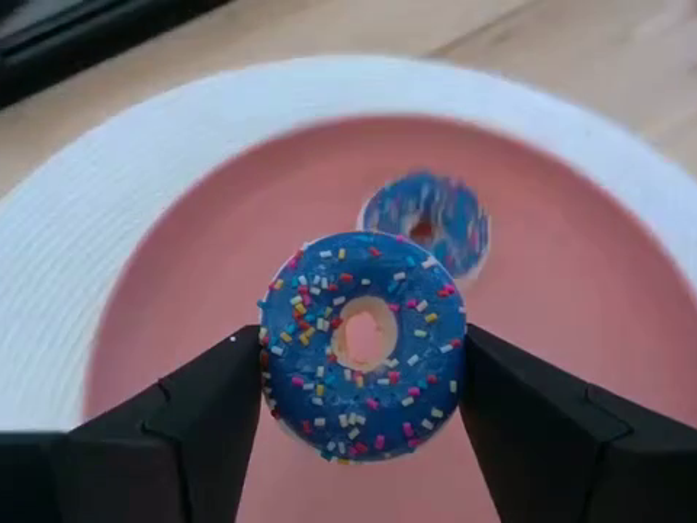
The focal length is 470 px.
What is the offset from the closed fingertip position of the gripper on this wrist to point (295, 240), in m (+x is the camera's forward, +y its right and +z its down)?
(0.074, -0.024, -0.029)

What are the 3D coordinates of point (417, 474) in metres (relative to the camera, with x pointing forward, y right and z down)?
(0.155, 0.022, 0.070)

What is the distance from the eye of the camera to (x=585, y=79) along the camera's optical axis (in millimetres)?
236

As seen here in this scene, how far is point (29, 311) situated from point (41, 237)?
36mm

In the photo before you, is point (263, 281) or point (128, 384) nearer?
point (128, 384)

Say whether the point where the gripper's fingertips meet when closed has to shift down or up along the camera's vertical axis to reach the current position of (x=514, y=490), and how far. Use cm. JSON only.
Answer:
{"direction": "down", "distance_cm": 1.8}

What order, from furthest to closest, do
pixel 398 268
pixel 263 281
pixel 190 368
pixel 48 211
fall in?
1. pixel 48 211
2. pixel 263 281
3. pixel 398 268
4. pixel 190 368

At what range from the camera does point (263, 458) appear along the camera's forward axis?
0.503ft

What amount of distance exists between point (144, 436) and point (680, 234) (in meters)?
0.218

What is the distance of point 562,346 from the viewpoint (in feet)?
0.551

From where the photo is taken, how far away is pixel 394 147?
0.191 metres

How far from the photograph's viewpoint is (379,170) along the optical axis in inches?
7.50

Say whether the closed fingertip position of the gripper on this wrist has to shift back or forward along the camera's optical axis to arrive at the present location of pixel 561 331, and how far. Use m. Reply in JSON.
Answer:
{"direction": "forward", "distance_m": 0.060}

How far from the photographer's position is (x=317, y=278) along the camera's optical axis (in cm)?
9.8

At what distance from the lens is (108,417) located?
61 millimetres

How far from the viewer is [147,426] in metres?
0.059

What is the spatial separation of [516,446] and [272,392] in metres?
0.046

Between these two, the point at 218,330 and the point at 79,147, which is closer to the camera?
the point at 218,330

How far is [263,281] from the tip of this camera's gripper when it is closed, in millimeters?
77

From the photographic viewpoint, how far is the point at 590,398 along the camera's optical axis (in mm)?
72

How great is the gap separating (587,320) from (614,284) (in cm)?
1.7

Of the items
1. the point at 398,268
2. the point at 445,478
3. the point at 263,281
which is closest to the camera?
the point at 398,268

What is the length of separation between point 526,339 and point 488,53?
15.2 centimetres

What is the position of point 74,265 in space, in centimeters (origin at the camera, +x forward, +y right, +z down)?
(19.8, -12.0, 0.2)

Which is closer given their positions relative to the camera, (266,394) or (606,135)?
(266,394)

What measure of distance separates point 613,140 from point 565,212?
64 mm

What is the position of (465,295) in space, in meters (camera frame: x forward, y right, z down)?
(0.175, 0.042, 0.013)
